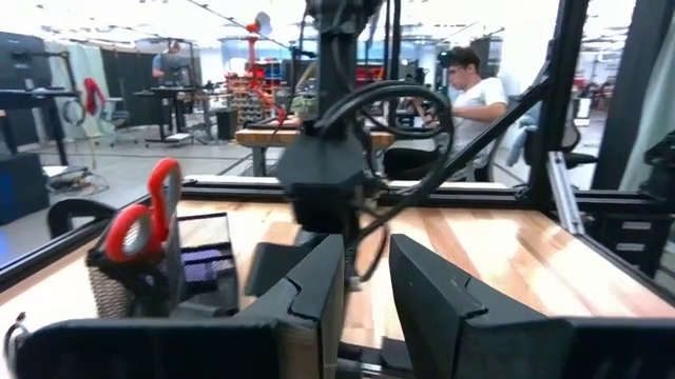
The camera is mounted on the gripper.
1. Is the point at (97,353) or the point at (98,226) the nearer one?
Of the point at (97,353) and the point at (98,226), the lower depth value goes to the point at (97,353).
2. What is the distance between the camera and the point at (449,297) in inches?
The z-distance from the camera to the point at (449,297) is 2.6 inches.
3. I'd like the distance from the camera to the point at (623,168). In inches, please.
The point at (623,168) sits 98.9 inches from the camera.
4. between the point at (541,134) and the point at (445,358) which is further from camera
Given the point at (541,134) and the point at (445,358), the farther one from the lens is the point at (541,134).
5. I'm wondering how far the point at (98,226) is from the point at (579,295). In inches, please.
The Euclidean distance from the point at (579,295) to the point at (98,226) measures 25.4 inches.
